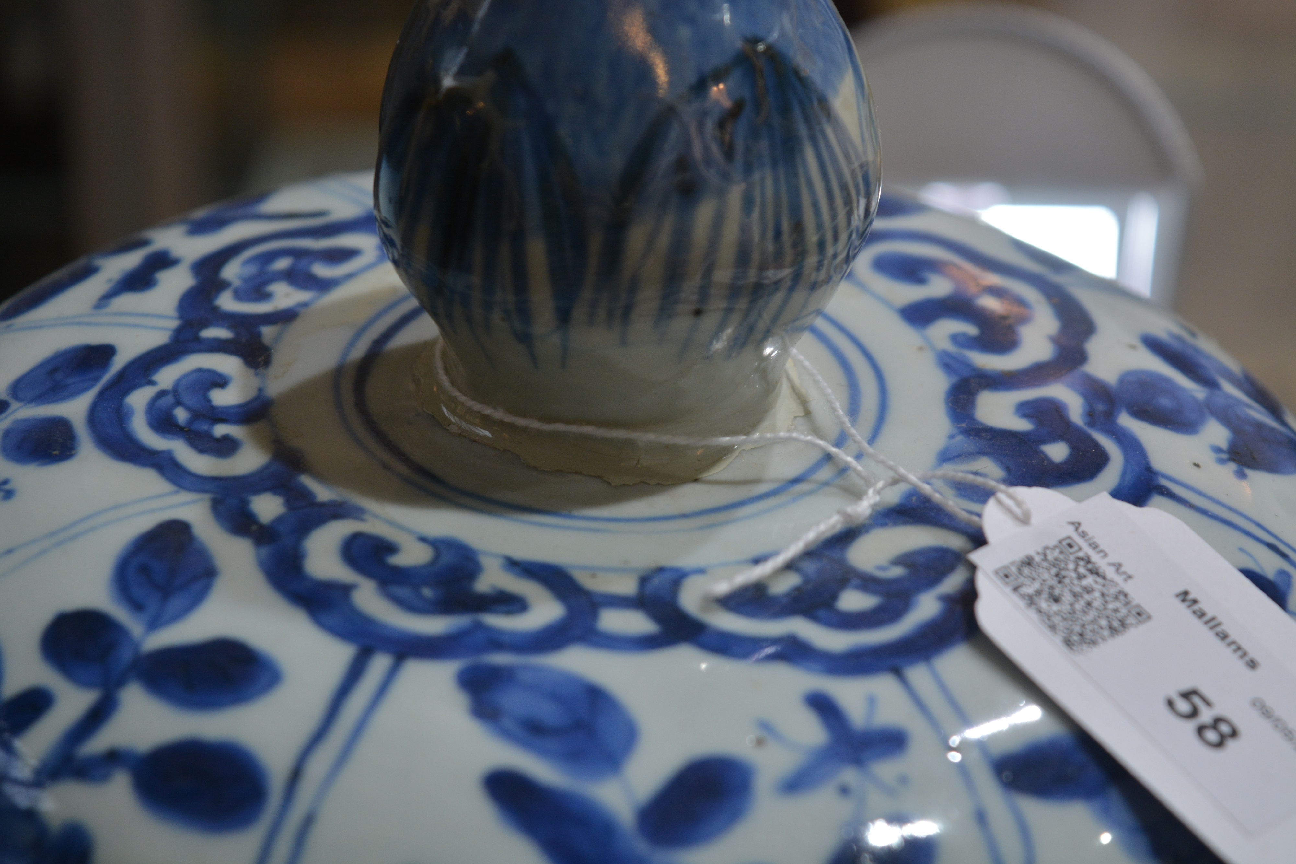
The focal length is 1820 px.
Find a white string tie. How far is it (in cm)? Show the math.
Position in the image: (770, 437)
Edges: (438, 385), (1029, 520)
Size in pixels = sqrt((1029 - 438)^2 + (520 - 385)^2) = 606 px
Actual size: about 7.3 cm
Distance from the camera = focal length * actual size / size in pixels = 1820 * 7.3 / 606 = 21.9 cm
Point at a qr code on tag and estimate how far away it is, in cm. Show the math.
Position in the image: (1072, 596)
Edges: (1010, 562), (1130, 629)
Size in pixels = sqrt((1130 - 1010)^2 + (629 - 562)^2) = 137 px
Actual size: about 1.6 cm
Distance from the camera = focal length * actual size / size in pixels = 1820 * 1.6 / 137 = 21.3 cm
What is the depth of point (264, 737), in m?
0.191
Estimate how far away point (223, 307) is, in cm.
25.1
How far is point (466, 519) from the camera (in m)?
0.217
